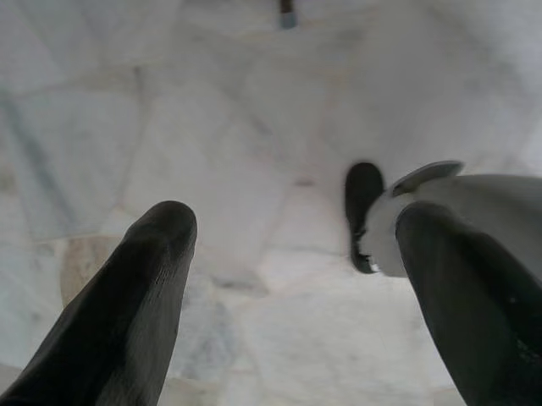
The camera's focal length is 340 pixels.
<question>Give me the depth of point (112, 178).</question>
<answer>I'd estimate 67.6 cm.</answer>
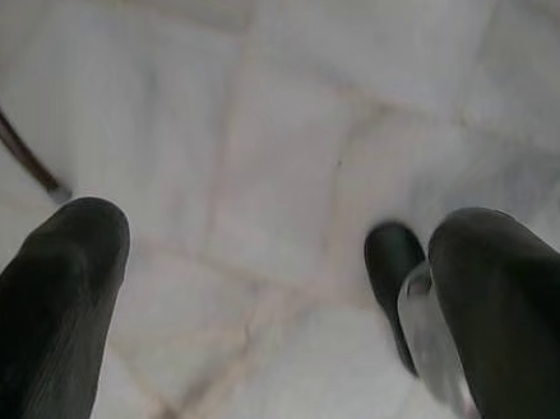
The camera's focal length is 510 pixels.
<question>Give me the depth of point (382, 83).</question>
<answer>I'd estimate 63.0 cm.</answer>
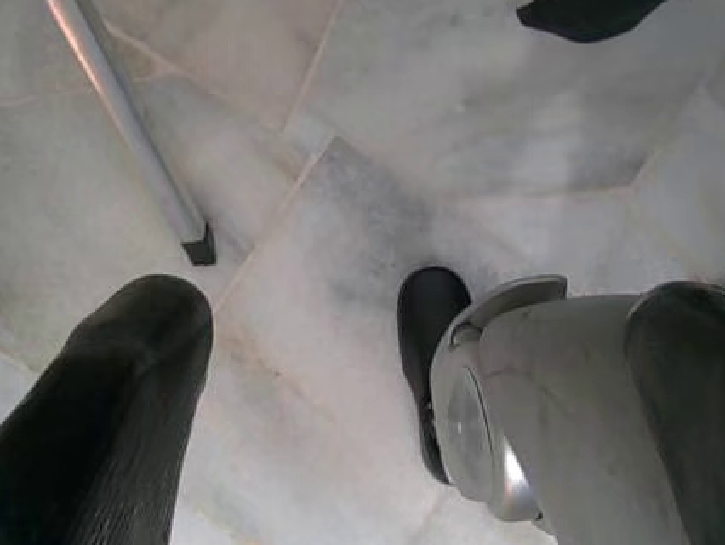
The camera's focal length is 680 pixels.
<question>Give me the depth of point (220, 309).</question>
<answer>I'd estimate 62.4 cm.</answer>
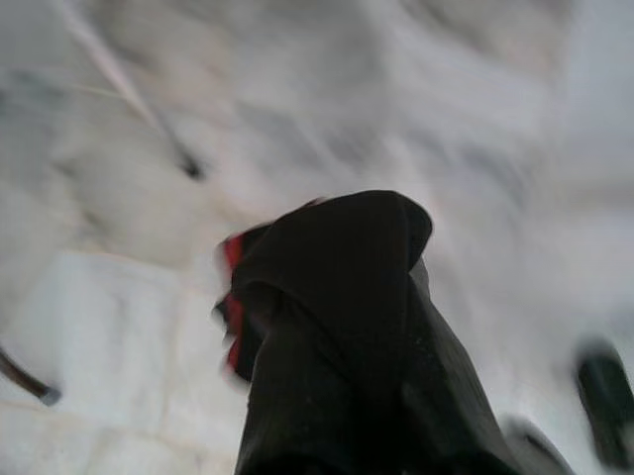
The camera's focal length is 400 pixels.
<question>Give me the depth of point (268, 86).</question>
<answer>I'd estimate 78.4 cm.</answer>
